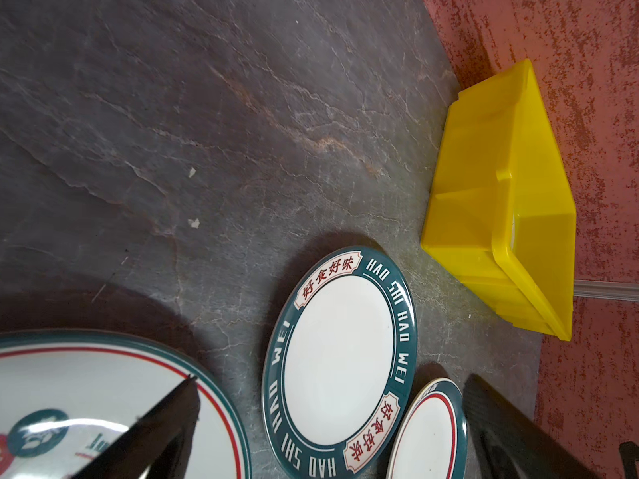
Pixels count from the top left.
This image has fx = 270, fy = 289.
[INFO] the yellow plastic bin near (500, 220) separation from fingertips: 241 mm
[INFO] estimated depth of the teal-banded plate near (340, 360): 237 mm
[INFO] the teal-banded plate near (340, 360) offset from gripper (L/R): Right: 8 mm
